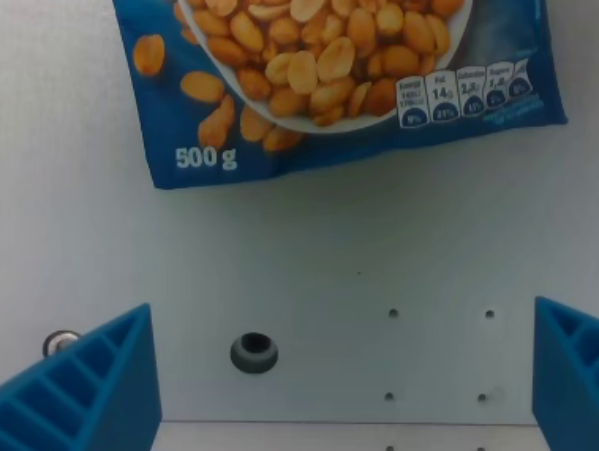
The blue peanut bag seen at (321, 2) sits 29 cm from the camera.
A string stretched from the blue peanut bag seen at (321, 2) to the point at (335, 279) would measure 11 cm.
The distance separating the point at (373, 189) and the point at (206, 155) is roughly 6 cm.
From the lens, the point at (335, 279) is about 35 cm away.
